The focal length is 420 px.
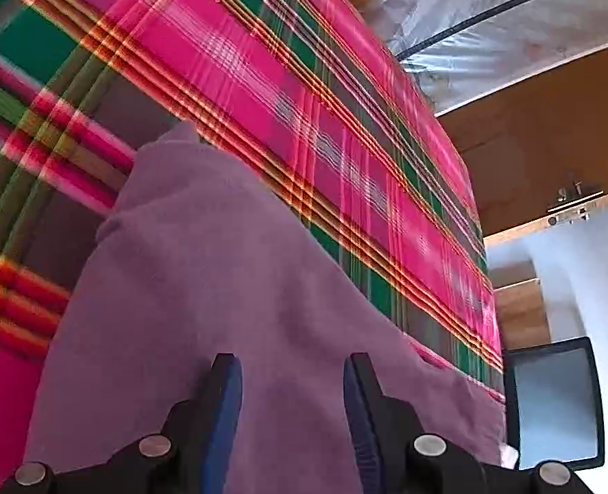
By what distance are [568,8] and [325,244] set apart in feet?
6.20

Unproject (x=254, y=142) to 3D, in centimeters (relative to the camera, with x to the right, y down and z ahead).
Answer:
(-3.1, -6.6, 25.8)

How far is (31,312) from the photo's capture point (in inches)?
4.90

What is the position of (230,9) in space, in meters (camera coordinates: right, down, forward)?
(-0.055, -0.182, 0.282)

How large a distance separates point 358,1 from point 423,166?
40.91 inches

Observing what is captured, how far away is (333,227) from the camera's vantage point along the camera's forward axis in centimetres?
30.2

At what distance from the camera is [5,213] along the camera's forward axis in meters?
0.12

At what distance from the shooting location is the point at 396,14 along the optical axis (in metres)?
1.54

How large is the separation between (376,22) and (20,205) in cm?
177.3

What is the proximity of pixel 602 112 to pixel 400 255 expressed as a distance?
136.5 centimetres

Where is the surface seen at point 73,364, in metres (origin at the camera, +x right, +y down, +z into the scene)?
(-0.075, 0.038, 0.118)

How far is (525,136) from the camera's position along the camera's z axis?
4.608 feet

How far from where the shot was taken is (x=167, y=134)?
188 mm

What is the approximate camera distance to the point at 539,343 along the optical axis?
4.153 feet

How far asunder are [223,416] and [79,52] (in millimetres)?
178

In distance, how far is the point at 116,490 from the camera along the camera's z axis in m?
0.06

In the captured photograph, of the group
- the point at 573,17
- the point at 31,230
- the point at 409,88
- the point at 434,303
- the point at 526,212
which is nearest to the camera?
the point at 31,230

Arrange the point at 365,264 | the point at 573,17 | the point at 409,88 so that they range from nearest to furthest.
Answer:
1. the point at 365,264
2. the point at 409,88
3. the point at 573,17

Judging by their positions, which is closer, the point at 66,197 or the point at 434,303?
the point at 66,197

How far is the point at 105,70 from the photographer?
0.584 ft

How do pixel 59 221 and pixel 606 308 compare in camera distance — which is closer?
pixel 59 221

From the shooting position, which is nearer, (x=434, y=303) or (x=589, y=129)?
(x=434, y=303)

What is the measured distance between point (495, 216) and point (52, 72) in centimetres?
122.8
